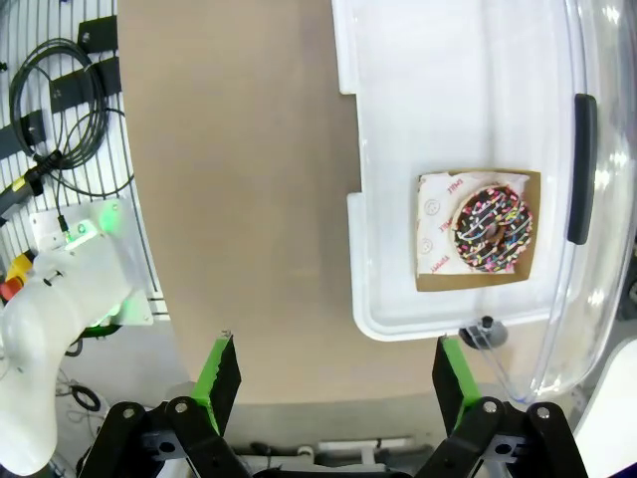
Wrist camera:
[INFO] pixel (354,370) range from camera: 18 in
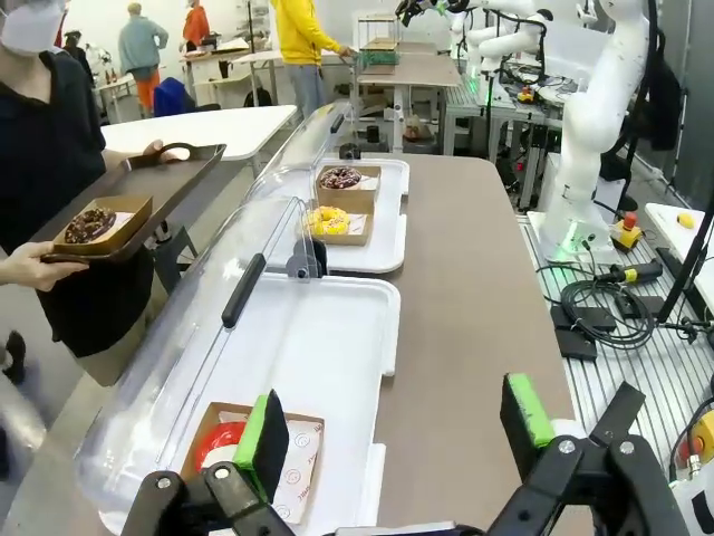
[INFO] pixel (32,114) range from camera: 19 in
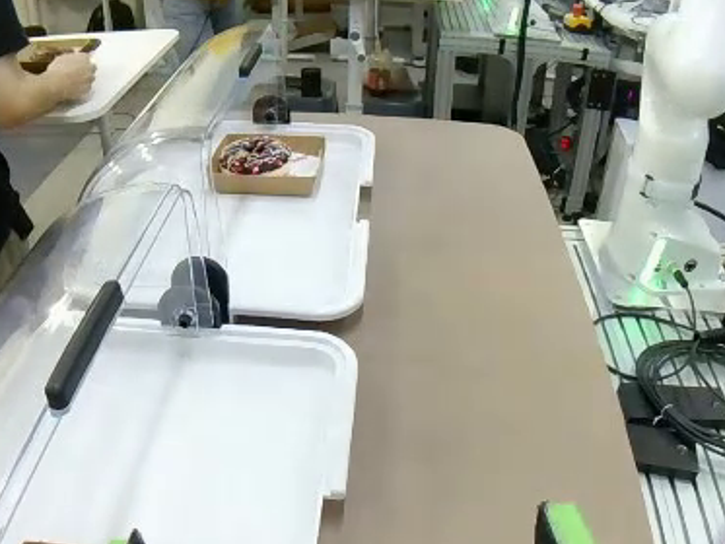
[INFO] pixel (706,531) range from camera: 26 in
